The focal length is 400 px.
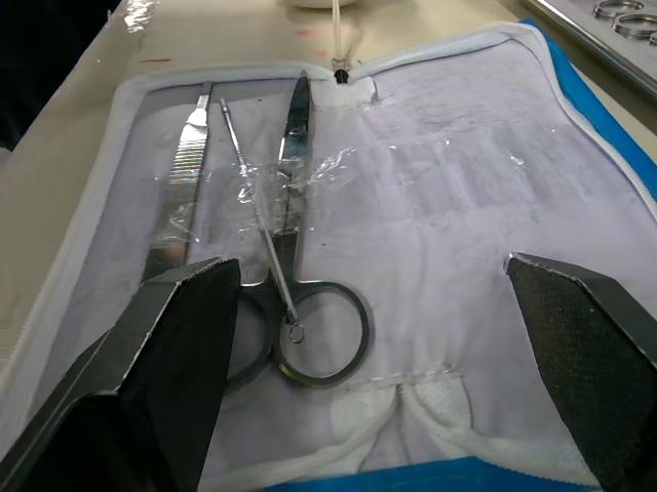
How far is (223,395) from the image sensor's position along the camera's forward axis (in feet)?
0.29

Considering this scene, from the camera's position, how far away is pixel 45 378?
0.290 feet

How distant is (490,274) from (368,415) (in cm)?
4.7

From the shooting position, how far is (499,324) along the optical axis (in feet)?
0.31

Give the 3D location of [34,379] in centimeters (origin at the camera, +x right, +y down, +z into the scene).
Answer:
(-6.5, 3.0, 8.8)

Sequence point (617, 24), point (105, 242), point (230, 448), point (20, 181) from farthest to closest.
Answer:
point (617, 24), point (20, 181), point (105, 242), point (230, 448)

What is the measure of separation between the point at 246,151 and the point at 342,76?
0.185 ft

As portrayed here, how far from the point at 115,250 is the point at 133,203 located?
0.063 feet

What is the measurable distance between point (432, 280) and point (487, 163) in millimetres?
46

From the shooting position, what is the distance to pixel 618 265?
0.10 meters

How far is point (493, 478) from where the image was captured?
0.08 m

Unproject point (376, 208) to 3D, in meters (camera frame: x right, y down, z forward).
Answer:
(0.014, -0.010, 0.119)

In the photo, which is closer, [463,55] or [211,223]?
[211,223]

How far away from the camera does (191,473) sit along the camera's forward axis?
0.07 m

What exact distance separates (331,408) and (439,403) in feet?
0.08

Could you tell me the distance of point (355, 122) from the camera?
14.7 centimetres

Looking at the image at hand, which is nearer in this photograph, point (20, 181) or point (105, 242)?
point (105, 242)

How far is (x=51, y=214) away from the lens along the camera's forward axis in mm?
128

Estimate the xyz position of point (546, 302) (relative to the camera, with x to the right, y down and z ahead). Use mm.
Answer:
(46, 12, 84)

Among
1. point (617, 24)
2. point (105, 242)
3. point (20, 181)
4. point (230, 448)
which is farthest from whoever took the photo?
point (617, 24)

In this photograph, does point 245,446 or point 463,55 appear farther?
point 463,55

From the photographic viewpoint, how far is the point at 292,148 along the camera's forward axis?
5.38 inches
